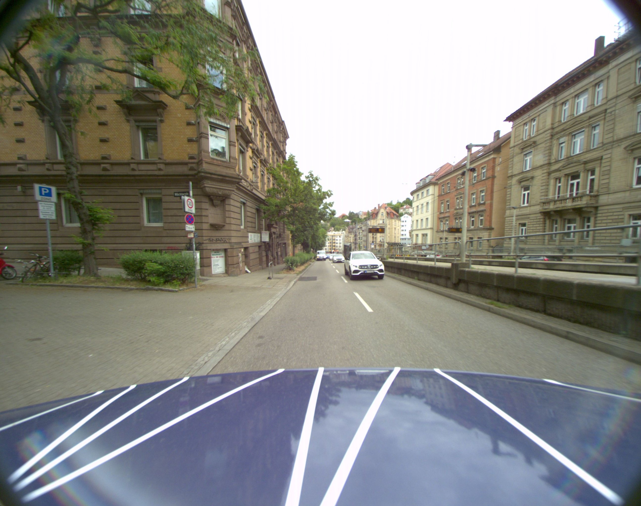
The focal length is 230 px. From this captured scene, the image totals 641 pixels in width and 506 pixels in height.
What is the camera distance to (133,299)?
23.8 feet

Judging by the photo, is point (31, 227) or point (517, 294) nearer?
point (517, 294)

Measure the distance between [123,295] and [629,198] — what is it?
32.0m

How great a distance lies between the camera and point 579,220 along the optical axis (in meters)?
20.5

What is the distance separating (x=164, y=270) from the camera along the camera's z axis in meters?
8.33

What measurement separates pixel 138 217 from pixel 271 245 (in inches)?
434

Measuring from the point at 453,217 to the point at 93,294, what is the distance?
150 feet

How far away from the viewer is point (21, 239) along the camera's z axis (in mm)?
12251

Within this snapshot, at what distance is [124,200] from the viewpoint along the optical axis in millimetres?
12023

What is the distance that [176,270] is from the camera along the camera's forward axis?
27.3 ft

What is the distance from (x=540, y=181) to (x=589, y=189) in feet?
14.6

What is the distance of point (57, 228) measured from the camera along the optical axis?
12107 mm

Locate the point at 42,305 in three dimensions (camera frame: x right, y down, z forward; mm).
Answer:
(-7732, 1386, 6232)

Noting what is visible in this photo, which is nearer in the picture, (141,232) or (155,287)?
(155,287)

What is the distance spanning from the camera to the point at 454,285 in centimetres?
750

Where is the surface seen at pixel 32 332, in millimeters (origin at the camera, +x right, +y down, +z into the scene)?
(-5738, 1517, 4457)

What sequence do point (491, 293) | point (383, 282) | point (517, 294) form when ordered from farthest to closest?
point (383, 282)
point (491, 293)
point (517, 294)

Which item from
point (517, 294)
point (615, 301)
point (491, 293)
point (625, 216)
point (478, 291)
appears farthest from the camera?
point (625, 216)

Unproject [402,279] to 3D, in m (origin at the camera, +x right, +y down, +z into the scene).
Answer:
(4.29, 1.27, 11.97)

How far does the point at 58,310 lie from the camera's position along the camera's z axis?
5854mm

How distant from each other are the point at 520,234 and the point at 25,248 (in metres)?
42.2

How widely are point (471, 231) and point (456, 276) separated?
33.9m

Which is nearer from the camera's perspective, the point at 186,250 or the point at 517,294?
the point at 517,294
